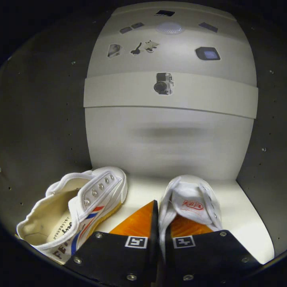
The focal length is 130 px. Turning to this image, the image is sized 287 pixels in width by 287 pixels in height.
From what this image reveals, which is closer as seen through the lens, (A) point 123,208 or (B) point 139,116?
(A) point 123,208

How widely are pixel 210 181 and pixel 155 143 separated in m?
0.145

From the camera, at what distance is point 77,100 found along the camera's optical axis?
0.703 ft

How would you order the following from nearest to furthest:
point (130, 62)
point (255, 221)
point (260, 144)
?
point (255, 221), point (260, 144), point (130, 62)

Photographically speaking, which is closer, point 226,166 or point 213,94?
point 213,94

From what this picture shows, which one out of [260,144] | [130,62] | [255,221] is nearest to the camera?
[255,221]

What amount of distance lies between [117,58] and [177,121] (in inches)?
7.12

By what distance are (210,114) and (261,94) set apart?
0.114 meters

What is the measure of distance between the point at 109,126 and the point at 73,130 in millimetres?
71

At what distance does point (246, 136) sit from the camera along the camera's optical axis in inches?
7.28

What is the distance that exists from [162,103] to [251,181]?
22.4 cm

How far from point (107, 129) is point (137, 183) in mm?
131

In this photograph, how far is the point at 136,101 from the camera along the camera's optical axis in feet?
0.685

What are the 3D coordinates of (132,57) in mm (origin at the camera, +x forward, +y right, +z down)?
(187, -26, -178)

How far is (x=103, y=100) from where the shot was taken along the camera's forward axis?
0.720 ft

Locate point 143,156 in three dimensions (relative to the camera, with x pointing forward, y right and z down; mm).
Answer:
(242, -1, 28)

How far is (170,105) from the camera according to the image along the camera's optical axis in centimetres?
19.9

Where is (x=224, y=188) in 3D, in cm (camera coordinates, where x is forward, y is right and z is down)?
(20.7, 15.9, 10.2)

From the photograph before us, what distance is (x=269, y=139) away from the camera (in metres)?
0.130

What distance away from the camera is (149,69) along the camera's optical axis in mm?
188

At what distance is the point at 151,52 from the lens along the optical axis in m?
0.178

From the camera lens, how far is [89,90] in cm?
21.9
